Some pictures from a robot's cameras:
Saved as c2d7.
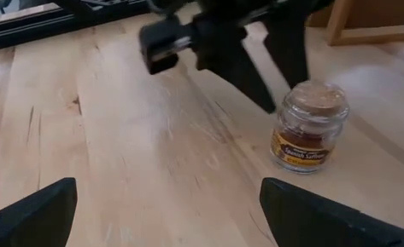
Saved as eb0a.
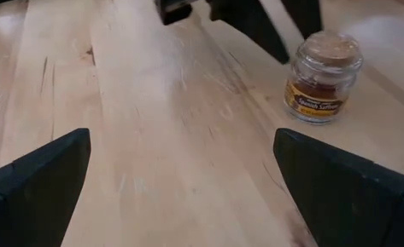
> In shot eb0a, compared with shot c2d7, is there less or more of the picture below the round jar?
more
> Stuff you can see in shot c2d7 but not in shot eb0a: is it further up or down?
up
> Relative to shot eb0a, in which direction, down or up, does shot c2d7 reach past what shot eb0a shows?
up
